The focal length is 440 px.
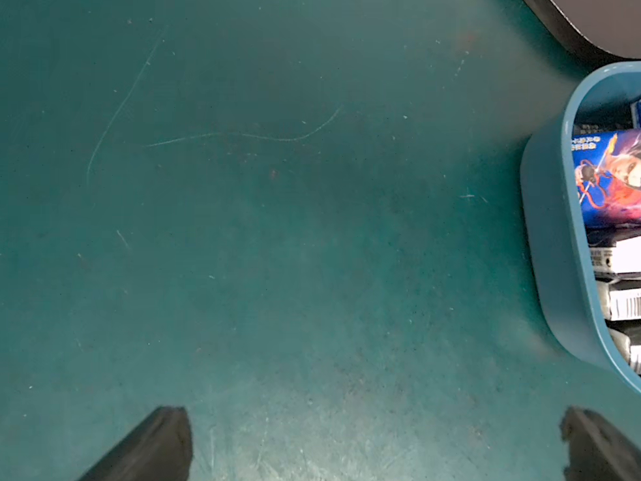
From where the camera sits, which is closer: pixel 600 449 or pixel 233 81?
pixel 600 449

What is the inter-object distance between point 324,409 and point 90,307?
125 mm

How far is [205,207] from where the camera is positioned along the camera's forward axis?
243 mm

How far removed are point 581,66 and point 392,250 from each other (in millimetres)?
179

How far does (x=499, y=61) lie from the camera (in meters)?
0.262

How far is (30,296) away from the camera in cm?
23.4

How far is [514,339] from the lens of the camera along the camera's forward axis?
0.817 ft

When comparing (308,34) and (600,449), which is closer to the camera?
(600,449)

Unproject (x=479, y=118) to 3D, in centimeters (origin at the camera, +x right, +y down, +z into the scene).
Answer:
(10.0, -7.2, 25.8)

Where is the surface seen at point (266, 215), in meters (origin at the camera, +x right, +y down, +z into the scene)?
(-0.028, -0.014, 0.245)

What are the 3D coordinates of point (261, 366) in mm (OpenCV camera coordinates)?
(-28, 59, 239)

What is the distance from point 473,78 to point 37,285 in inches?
10.20

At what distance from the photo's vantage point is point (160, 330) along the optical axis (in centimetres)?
23.7

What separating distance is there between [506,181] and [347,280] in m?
0.114

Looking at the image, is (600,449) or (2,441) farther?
(2,441)

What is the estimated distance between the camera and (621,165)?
21.1 cm

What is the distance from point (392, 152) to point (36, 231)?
186 millimetres

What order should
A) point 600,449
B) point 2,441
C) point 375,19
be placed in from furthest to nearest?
point 375,19
point 2,441
point 600,449

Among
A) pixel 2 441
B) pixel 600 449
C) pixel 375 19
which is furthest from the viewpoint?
pixel 375 19

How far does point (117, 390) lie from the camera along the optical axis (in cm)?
23.4

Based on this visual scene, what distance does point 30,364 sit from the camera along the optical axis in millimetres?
232

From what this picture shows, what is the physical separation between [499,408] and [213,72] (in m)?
0.238

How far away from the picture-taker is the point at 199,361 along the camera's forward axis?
0.237 metres
